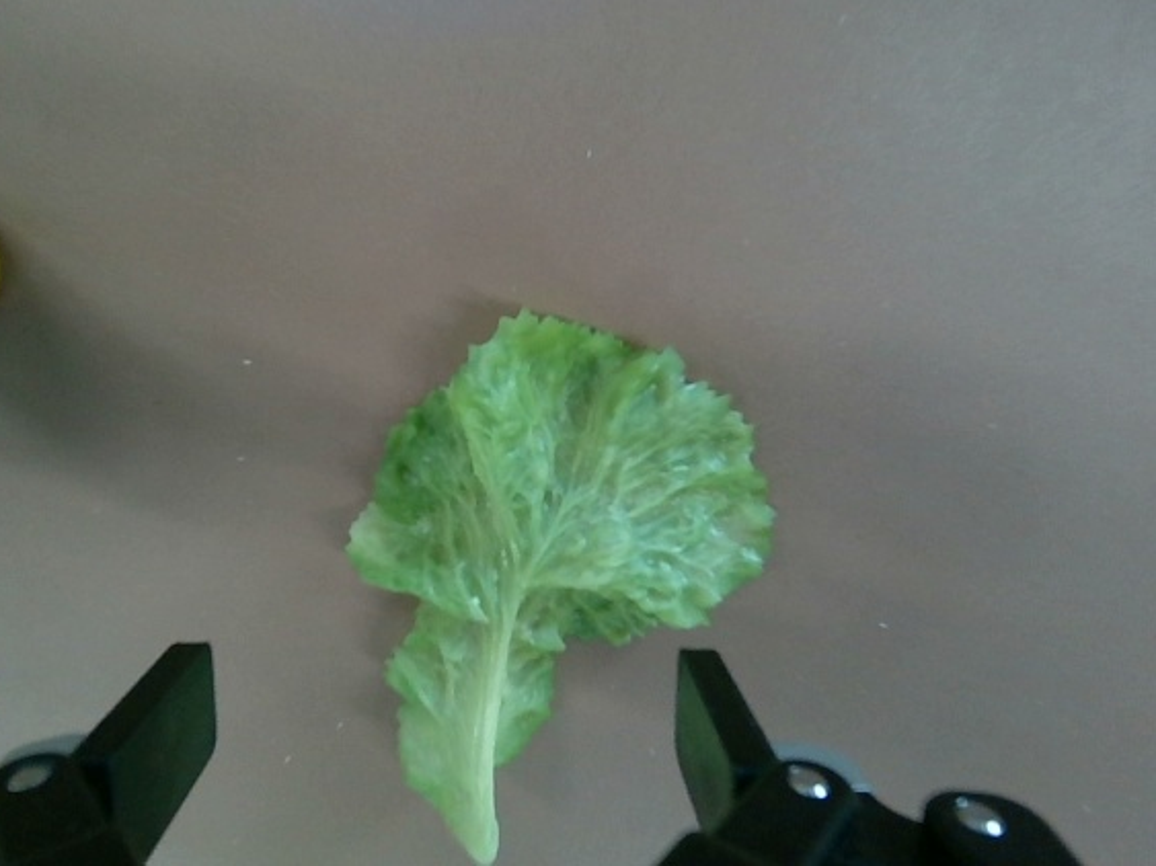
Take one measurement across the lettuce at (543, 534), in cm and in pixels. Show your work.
Real size: about 13.4 cm
Edge pixels: (398, 693), (684, 382)
Apparent size = sqrt((684 - 398)^2 + (693 - 382)^2) = 423 px
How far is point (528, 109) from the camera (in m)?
0.215
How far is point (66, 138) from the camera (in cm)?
22.5
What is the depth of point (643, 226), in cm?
22.3
